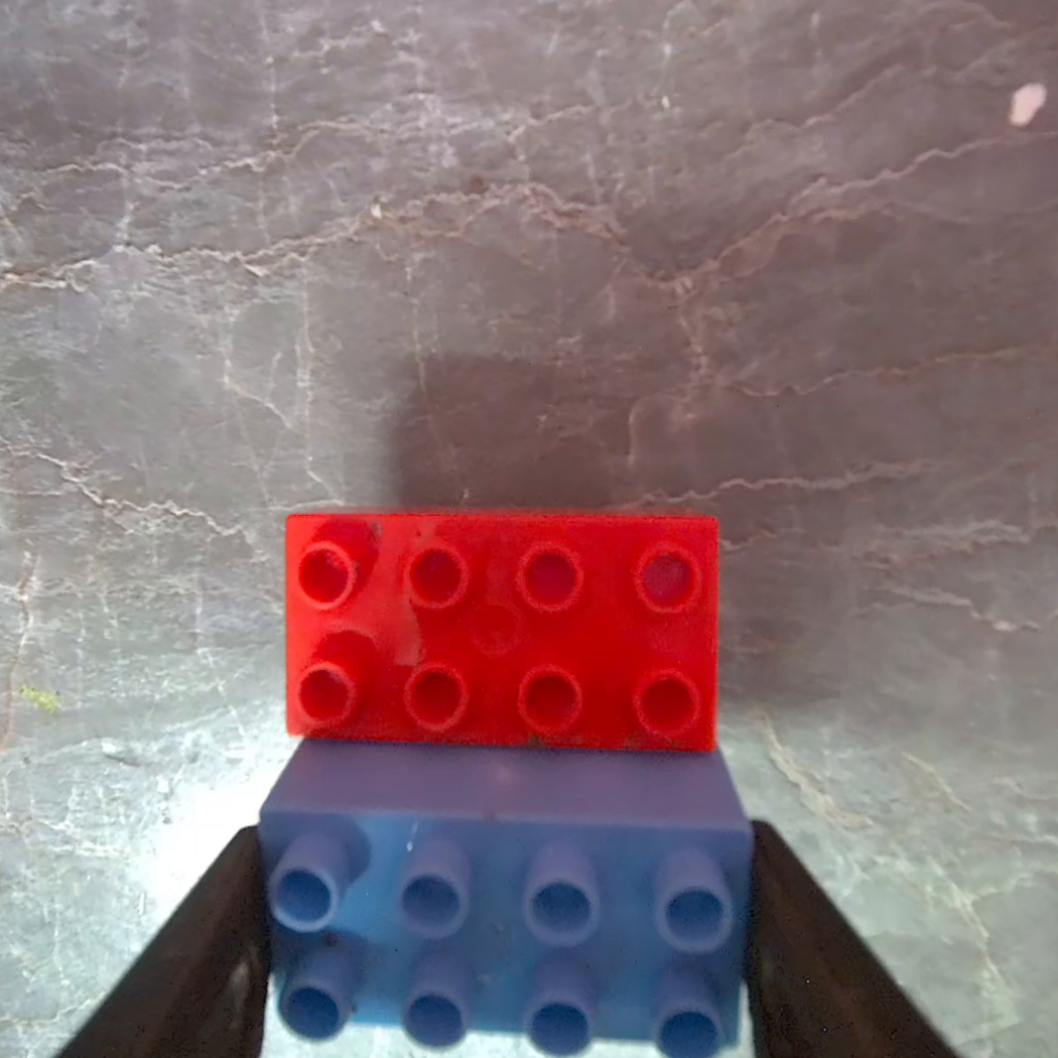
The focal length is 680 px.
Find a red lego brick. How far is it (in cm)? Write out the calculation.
Position in the image: (470, 630)
Endpoints: (286, 627), (715, 633)
Size in pixels = sqrt((715 - 286)^2 + (633 - 627)^2) = 429 px
True size: about 6.3 cm
Distance from the camera = focal length * true size / size in pixels = 680 * 6.3 / 429 = 10.0 cm
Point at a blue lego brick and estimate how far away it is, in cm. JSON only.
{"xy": [496, 890], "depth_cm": 8.5}
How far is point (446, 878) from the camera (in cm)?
8.2
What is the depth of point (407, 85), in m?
0.134
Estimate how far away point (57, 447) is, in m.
0.143
